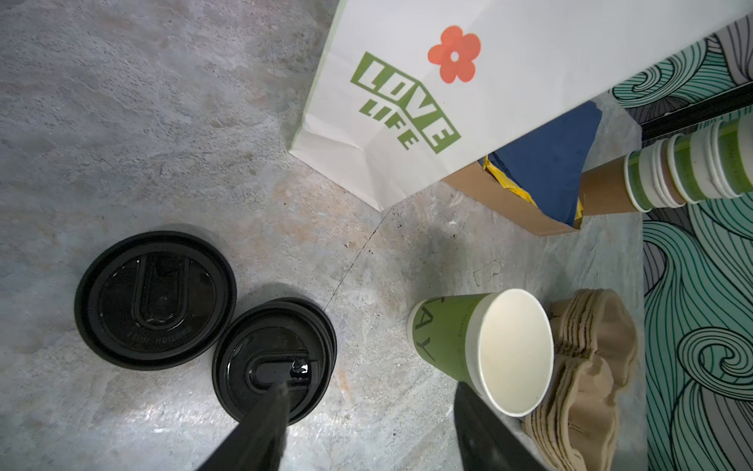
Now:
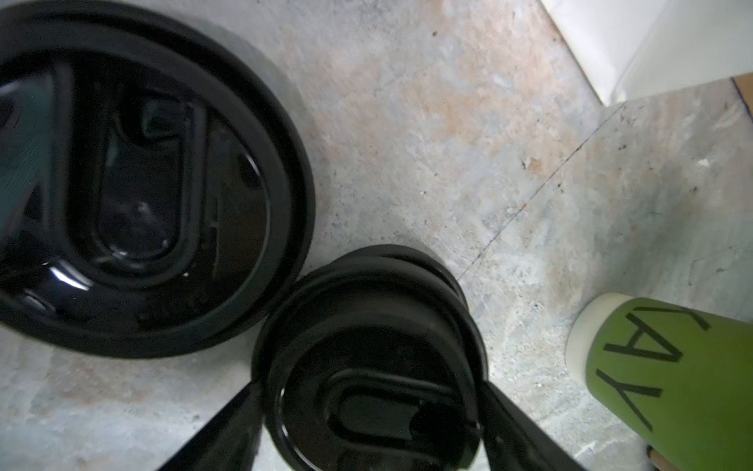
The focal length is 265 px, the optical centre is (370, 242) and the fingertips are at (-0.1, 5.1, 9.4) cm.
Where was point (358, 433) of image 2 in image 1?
[266, 383]
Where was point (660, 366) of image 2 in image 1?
[428, 326]
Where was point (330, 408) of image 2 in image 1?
[250, 374]
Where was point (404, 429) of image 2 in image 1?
[287, 375]
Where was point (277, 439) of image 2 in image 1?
[226, 397]
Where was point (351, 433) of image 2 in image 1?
[262, 384]
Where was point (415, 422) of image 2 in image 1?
[292, 370]
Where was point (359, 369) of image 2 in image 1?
[261, 349]
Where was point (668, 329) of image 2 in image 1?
[431, 307]
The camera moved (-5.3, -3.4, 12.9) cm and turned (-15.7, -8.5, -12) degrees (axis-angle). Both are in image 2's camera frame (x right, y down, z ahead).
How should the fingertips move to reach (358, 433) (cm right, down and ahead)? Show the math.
In image 1: (266, 383)
Lens distortion: small
Corrected for the turn = (266, 383) rotated by (15.7, 8.5, 12) degrees = (300, 279)
Shift in y = 279 - 433 = -154 px
Pixels from centre = 279 - 242 = 37 px
Depth = (focal length * move down - pixels from centre * move ahead) / shift = (265 * (-3.4) - 37 * 12.9) / (-154) = (-901 - 477.3) / (-154) = -1378.3 / (-154) = 8.9 cm
Right of the camera ≈ -0.4 cm
Down from the camera ≈ 6.0 cm
Offset = (right, down, depth) - fingertips = (-0.4, 6.0, 8.9) - (-0.1, 5.1, 9.4) = (-0.3, 0.9, -0.5) cm
Is that point where the fingertips would close? yes
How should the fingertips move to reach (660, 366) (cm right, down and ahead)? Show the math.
In image 1: (428, 326)
Lens distortion: small
Corrected for the turn = (428, 326) rotated by (15.7, 8.5, 12) degrees = (455, 267)
Shift in x = 455 - 660 = -205 px
Pixels from centre = 455 - 370 = 85 px
Depth = (focal length * move right - pixels from centre * move ahead) / shift = (265 * (-5.3) - 85 * 12.9) / (-205) = (-1404.5 - 1096.5) / (-205) = -2501 / (-205) = 12.2 cm
Right of the camera ≈ 13.5 cm
Down from the camera ≈ 5.3 cm
Offset = (right, down, depth) - fingertips = (13.5, 5.3, 12.2) - (-0.1, 5.1, 9.4) = (13.6, 0.2, 2.8) cm
Is that point where the fingertips would close? no
